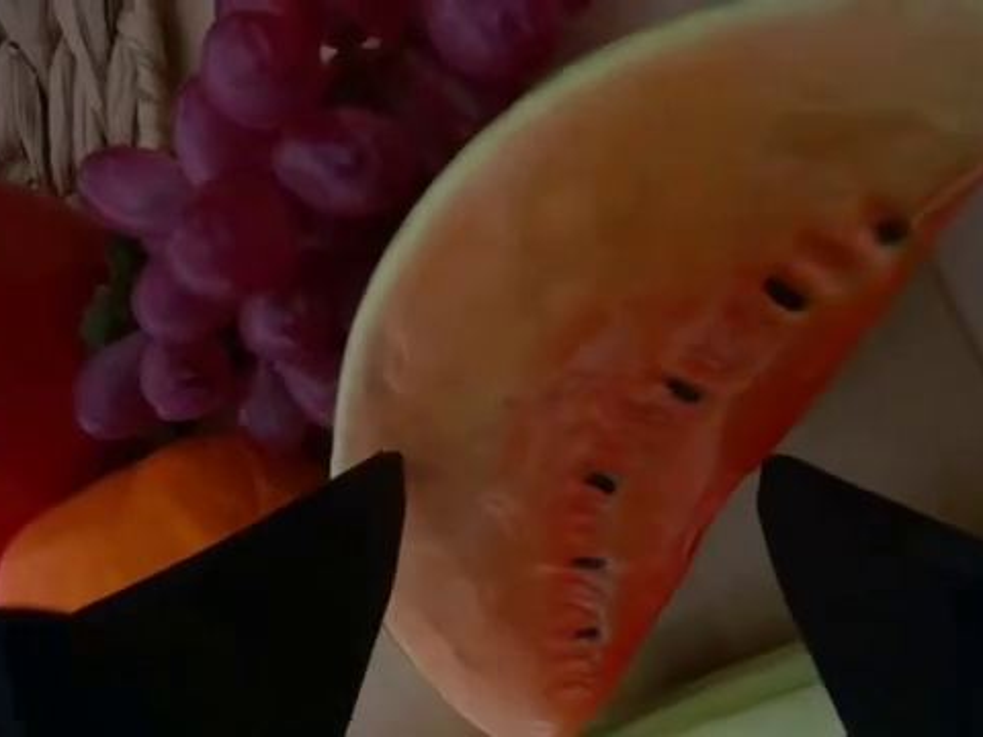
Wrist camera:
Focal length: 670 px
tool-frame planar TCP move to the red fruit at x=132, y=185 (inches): left 3.3, up 1.8
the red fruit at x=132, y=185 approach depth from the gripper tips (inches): 1.1
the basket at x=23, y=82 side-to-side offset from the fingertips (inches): left 5.9
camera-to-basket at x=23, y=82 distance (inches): 7.0
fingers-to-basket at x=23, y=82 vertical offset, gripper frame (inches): up 2.7
